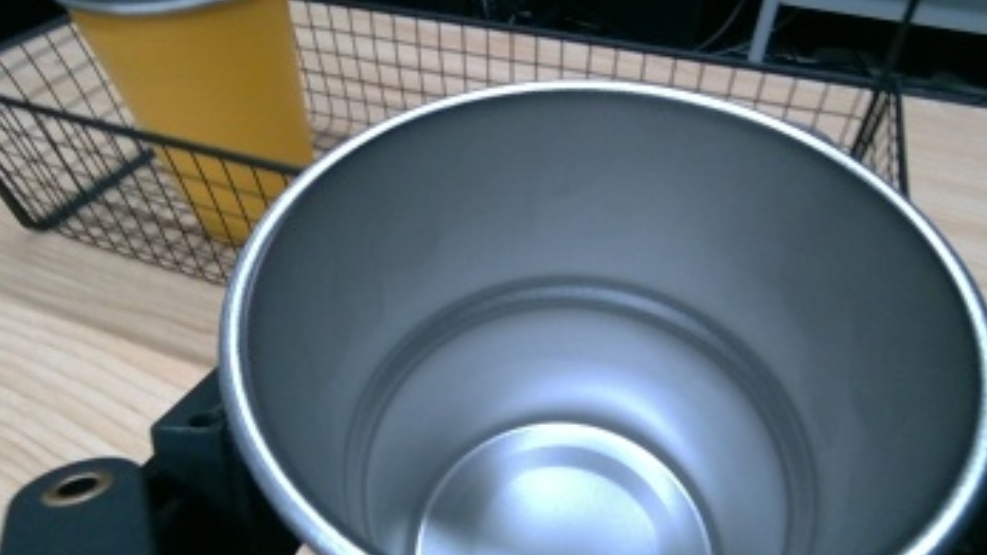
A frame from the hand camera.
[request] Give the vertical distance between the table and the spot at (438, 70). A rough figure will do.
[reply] Approx. 0 mm
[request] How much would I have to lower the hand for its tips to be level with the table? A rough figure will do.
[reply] Approx. 104 mm
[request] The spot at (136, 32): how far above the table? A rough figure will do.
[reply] Approx. 105 mm
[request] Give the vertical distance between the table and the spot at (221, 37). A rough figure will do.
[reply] Approx. 99 mm
